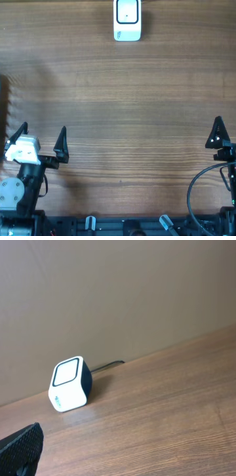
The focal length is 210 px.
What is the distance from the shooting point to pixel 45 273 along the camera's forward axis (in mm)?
554

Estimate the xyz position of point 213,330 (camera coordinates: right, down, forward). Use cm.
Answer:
(27.0, -7.7, 57.3)

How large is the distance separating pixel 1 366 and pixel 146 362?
0.450m

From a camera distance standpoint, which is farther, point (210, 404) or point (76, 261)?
point (76, 261)

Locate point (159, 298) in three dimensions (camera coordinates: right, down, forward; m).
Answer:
(0.111, -0.157, 0.551)

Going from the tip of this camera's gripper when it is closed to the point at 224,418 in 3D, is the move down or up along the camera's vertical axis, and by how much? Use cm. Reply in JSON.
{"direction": "down", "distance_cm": 5.8}

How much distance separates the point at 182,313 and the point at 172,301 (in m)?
0.043

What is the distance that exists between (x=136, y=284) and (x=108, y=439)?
37.3cm

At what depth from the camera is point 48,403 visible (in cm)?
62.6

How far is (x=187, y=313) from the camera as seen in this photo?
560mm

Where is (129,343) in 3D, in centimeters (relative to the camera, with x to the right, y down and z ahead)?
(3.5, -4.3, 62.0)

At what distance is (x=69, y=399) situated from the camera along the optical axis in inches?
20.57

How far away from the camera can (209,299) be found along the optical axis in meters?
0.536

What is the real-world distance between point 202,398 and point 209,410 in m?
0.033

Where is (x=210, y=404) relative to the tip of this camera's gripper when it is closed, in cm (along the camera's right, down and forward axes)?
(14.5, 4.5, 24.9)

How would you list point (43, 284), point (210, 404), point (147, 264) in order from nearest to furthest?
1. point (210, 404)
2. point (147, 264)
3. point (43, 284)

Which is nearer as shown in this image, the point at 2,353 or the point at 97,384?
the point at 97,384

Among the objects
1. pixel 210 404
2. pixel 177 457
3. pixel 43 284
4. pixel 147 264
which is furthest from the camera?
pixel 43 284

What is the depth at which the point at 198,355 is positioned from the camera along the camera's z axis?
1.623ft

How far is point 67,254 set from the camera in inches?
20.76

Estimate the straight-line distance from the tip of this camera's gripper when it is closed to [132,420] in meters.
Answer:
0.319

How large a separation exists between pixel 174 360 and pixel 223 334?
0.155 metres

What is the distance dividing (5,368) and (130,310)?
434mm

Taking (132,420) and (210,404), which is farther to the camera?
(132,420)

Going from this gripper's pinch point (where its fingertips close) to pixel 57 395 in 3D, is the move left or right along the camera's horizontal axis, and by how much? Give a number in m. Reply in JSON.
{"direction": "left", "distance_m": 0.153}

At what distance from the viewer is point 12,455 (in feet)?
0.259

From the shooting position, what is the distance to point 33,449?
3.65 inches
